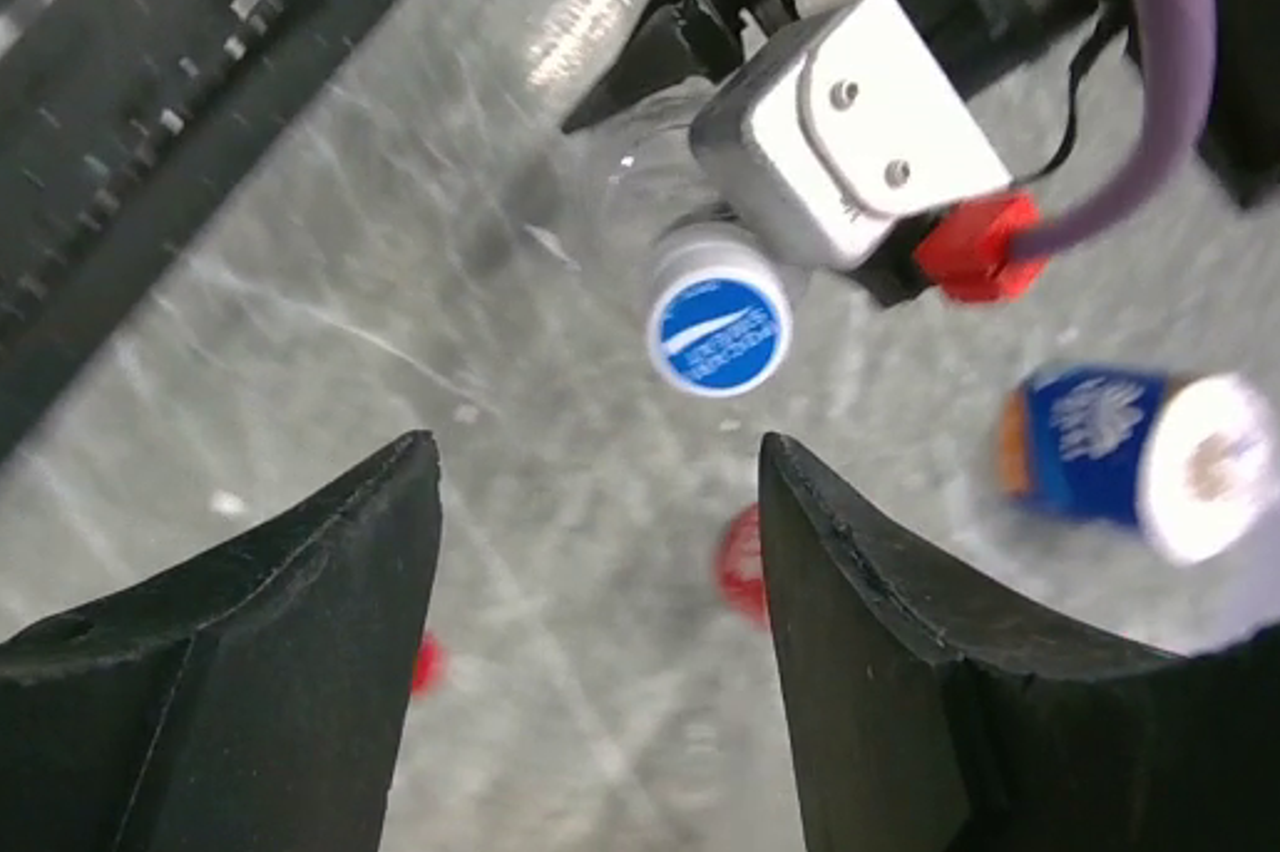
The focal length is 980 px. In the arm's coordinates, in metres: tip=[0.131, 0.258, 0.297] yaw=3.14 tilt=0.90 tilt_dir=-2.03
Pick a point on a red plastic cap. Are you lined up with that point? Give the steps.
Red plastic cap: at (968, 262)
Spot straight below the gripper: (287, 321)
Offset right in the picture ~ 0.080 m
Offset up in the picture ~ 0.029 m
Picture right, in the arm's axes = (cos(yaw), sin(yaw)) = (cos(3.14), sin(3.14)) = (-1.000, 0.002)
Picture up, in the arm's axes = (-sin(yaw), cos(yaw)) = (-0.002, -1.000)
Move = offset right * picture right + offset up * picture up = 0.080 * (-1.000, 0.002) + 0.029 * (-0.002, -1.000) = (-0.080, -0.029) m
Goal = tip + move = (0.131, 0.258) + (-0.080, -0.029) = (0.051, 0.229) m
Distance to move = sqrt((-0.080)**2 + (-0.029)**2) = 0.085 m
Lined up (within 0.02 m)? 0.085 >= 0.02, so no
